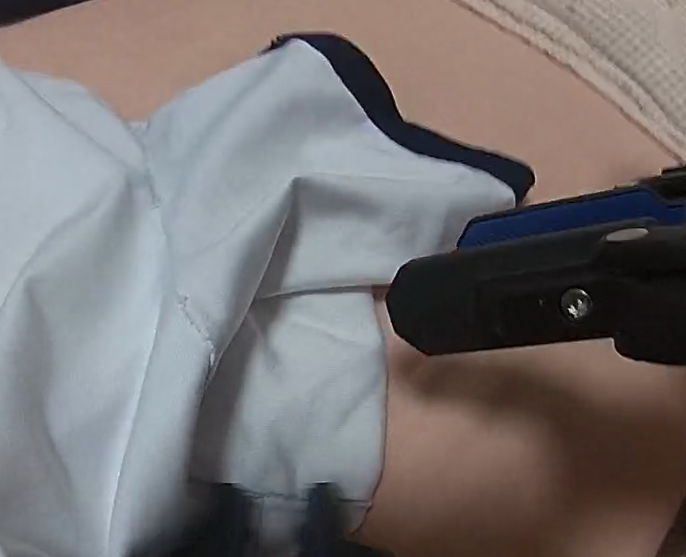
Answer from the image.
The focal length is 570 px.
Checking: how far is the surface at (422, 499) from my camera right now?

~124 mm

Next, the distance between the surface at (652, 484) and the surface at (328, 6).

~250 mm

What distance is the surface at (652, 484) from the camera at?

~138 mm

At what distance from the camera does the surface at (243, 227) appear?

~125 mm

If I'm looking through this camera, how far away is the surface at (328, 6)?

~266 mm

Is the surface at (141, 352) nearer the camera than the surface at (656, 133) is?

yes

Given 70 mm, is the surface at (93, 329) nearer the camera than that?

no

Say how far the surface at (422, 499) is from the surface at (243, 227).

~74 mm

